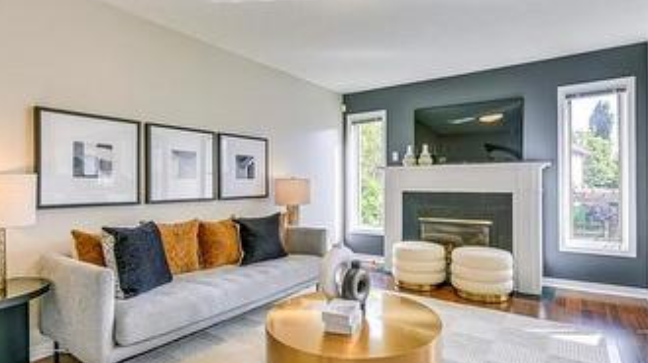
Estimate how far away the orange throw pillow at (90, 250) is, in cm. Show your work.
Opposite edges: (87, 231), (87, 263)
Real size ≈ 20.9 cm
Size in the image = 263 - 231 = 32 px
Focal length ≈ 390 px
Depth = focal length · real size / size in the image = 390 · 20.9 / 32 = 254.7 cm
